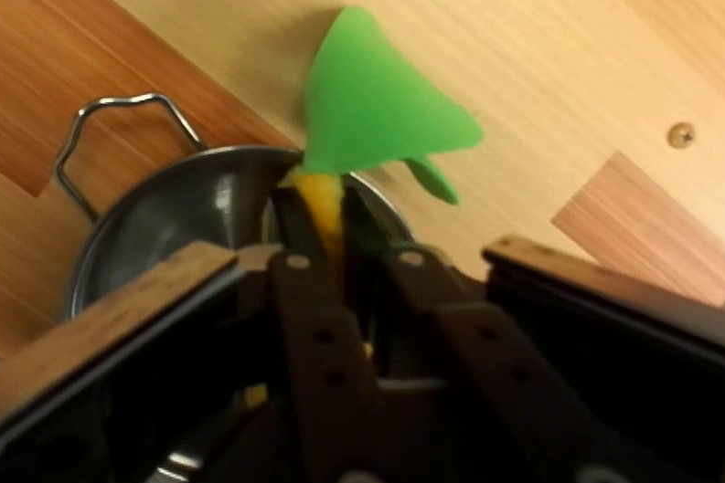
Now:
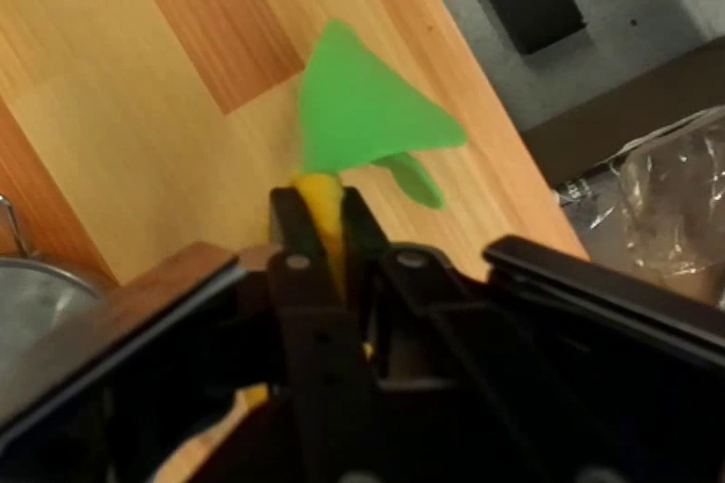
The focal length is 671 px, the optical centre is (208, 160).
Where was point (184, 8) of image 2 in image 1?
out of view
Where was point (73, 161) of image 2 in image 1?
[201, 30]
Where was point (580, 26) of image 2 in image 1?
out of view
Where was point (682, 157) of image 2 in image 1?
out of view
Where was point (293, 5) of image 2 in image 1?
out of view
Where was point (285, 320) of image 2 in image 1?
on the gripper
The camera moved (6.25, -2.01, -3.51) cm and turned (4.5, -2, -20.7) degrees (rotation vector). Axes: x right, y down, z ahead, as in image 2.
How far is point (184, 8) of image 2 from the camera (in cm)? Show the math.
Match in image 1: out of view, so can't triangulate
Depth by eye: about 22.8 cm
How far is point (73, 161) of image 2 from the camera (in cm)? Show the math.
Match in image 1: (201, 30)
Lens distortion: small
Corrected for the turn = (201, 30) rotated by (-4.5, 2, 20.7) degrees = (260, 93)
Shift in x = 260 - 73 = 187 px
Pixels from centre = 260 - 208 = 52 px
Depth = (focal length * move right - pixels from centre * move ahead) / shift = (671 * 6.25 - 52 * (-3.51)) / 187 = (4193.75 - (-182.52)) / 187 = 4376.27 / 187 = 23.4 cm
